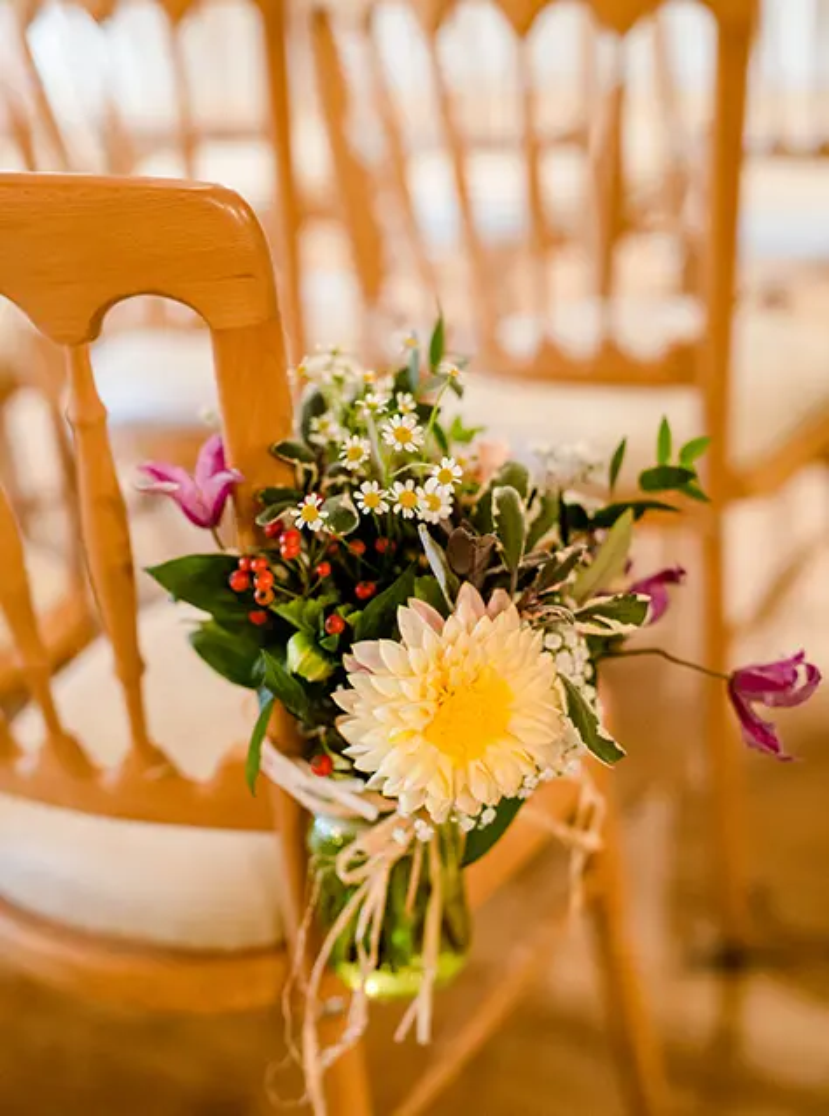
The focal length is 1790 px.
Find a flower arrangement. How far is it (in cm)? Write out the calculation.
Pixel: (429, 635)
Opposite edges: (429, 982), (439, 320)
Size in the image = sqrt((439 - 429)^2 + (982 - 320)^2) = 662 px
Actual size: about 28.1 cm
Distance = focal length * actual size / size in the image = 1790 * 28.1 / 662 = 76.0 cm
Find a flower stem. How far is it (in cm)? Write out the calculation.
Pixel: (670, 660)
Opposite edges: (602, 655), (730, 676)
Size in the image = sqrt((730 - 602)^2 + (676 - 655)^2) = 130 px
Actual size: about 6.0 cm
Distance = focal length * actual size / size in the image = 1790 * 6.0 / 130 = 82.6 cm
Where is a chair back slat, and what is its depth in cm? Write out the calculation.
Pixel: (107, 541)
Opposite edges: (76, 345), (142, 758)
Size in the image = sqrt((142 - 76)^2 + (758 - 345)^2) = 418 px
Actual size: about 18.3 cm
Distance = focal length * actual size / size in the image = 1790 * 18.3 / 418 = 78.4 cm
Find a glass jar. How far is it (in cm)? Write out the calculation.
Pixel: (396, 912)
Opposite edges: (320, 814), (448, 982)
Size in the image = sqrt((448 - 320)^2 + (982 - 814)^2) = 211 px
Actual size: about 10.1 cm
Distance = focal length * actual size / size in the image = 1790 * 10.1 / 211 = 85.7 cm
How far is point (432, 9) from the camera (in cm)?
116.4
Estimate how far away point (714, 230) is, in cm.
113.7
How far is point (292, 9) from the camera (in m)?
1.283
